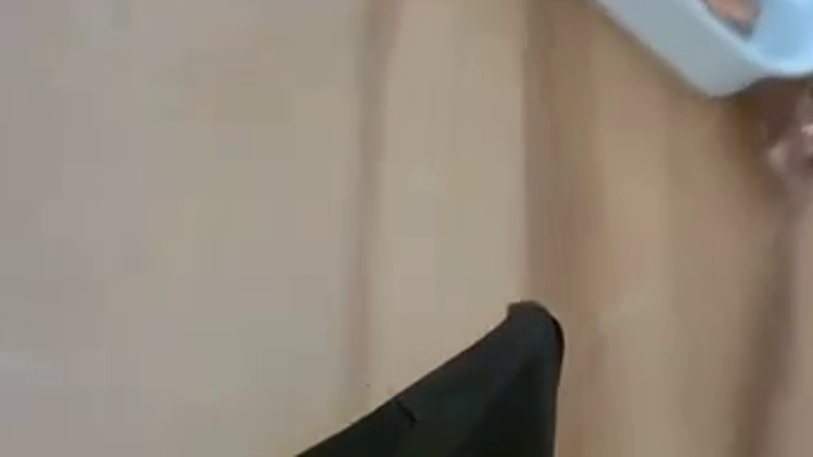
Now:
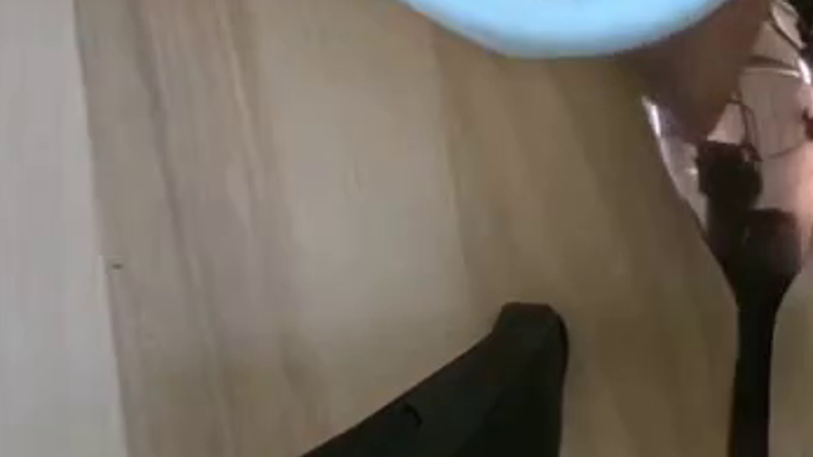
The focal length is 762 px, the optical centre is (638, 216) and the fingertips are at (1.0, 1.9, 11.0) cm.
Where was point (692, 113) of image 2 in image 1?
[774, 134]
